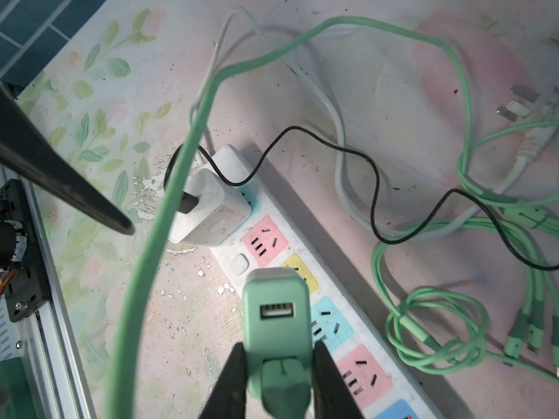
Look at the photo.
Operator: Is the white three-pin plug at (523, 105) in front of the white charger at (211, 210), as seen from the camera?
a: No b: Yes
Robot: a
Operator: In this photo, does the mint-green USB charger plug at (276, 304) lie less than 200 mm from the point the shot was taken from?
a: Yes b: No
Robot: a
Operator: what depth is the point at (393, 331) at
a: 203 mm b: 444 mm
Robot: a
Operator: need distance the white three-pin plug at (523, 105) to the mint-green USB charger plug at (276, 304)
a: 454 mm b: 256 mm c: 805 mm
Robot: b
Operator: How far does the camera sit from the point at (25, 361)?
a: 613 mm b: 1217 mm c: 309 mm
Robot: c
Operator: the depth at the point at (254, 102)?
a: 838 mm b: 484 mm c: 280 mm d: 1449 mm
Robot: c
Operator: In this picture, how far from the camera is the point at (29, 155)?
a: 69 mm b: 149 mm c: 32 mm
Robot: a
